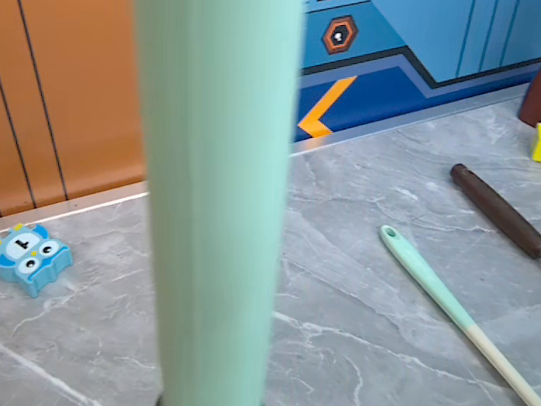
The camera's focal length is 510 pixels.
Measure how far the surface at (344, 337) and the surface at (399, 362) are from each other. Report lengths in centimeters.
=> It comes to 4.3 centimeters.
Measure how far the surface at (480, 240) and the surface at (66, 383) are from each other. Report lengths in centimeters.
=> It comes to 38.5 centimeters.
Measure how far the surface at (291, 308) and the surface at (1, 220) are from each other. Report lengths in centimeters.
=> It comes to 32.1 centimeters.
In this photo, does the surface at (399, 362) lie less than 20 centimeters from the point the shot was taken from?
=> no
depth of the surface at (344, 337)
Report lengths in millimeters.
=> Looks like 437 millimeters.
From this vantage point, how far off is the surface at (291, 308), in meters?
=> Around 0.455 meters.
